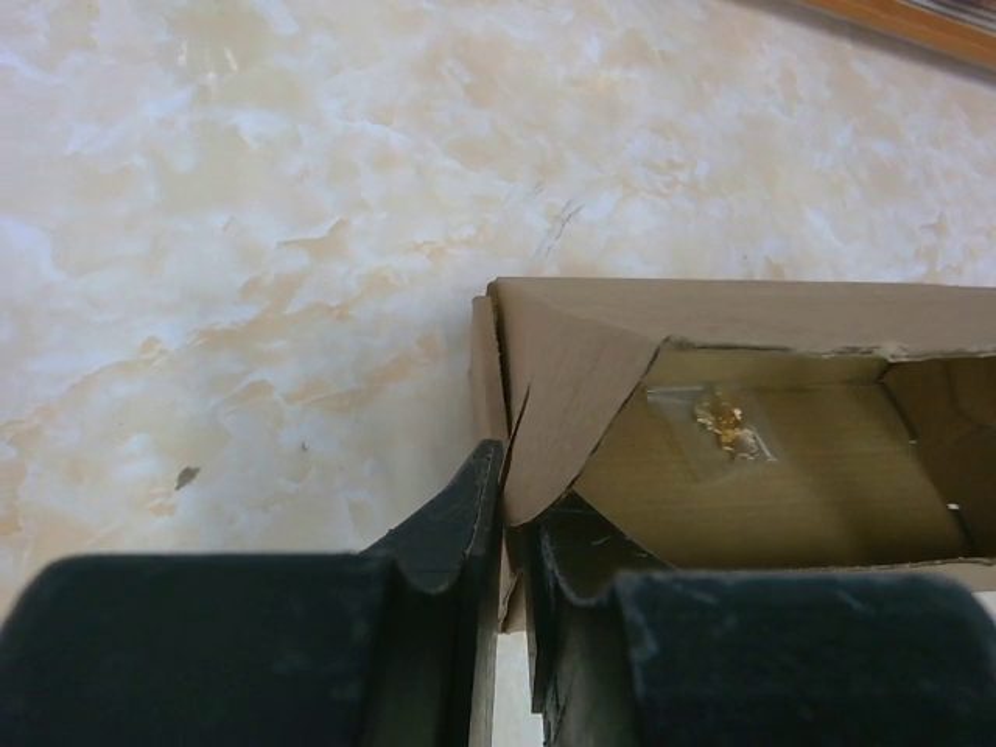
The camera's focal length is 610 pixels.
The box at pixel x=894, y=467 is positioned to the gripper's right.
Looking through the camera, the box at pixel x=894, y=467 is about 0.271 m away.
